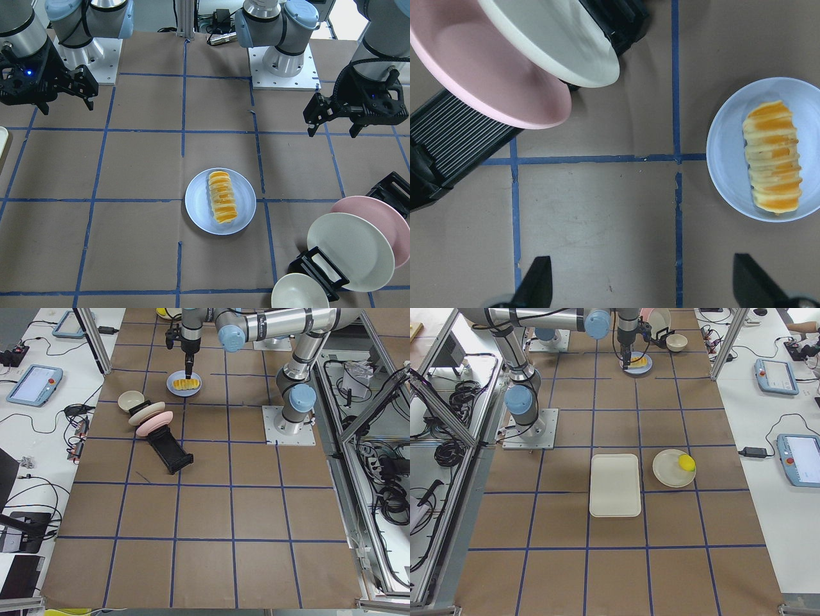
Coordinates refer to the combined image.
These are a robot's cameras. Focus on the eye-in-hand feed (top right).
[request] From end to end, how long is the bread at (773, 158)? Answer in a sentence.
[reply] The real-world length of the bread at (773, 158) comes to approximately 15.3 cm.
